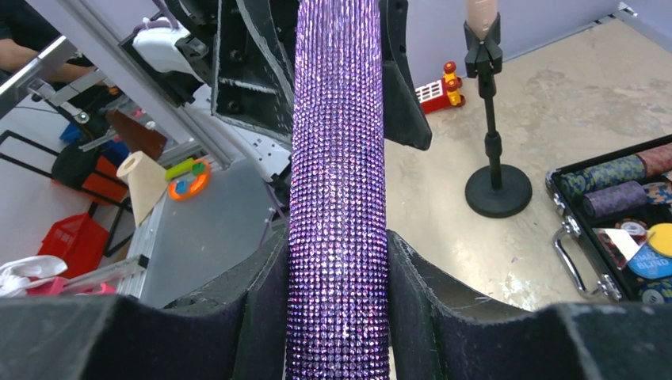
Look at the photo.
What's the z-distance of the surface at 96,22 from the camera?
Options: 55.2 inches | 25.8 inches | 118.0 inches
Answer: 25.8 inches
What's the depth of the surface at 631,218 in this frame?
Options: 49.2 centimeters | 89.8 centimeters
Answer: 49.2 centimeters
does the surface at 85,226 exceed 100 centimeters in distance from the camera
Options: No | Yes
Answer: Yes
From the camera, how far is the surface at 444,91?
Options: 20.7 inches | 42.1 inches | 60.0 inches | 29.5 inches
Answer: 29.5 inches
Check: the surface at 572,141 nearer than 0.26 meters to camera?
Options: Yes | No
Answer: No
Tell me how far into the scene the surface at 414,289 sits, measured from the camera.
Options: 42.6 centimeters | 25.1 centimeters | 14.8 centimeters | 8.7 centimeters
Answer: 8.7 centimeters
